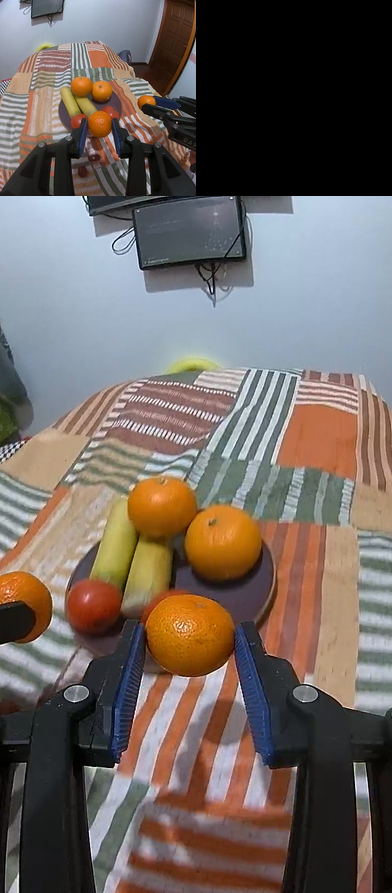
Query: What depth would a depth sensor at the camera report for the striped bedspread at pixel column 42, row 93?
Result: I'd estimate 29.5 centimeters.
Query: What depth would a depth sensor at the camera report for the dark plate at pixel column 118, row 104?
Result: I'd estimate 28.5 centimeters.
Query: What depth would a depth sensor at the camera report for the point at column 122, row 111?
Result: I'd estimate 28.2 centimeters.
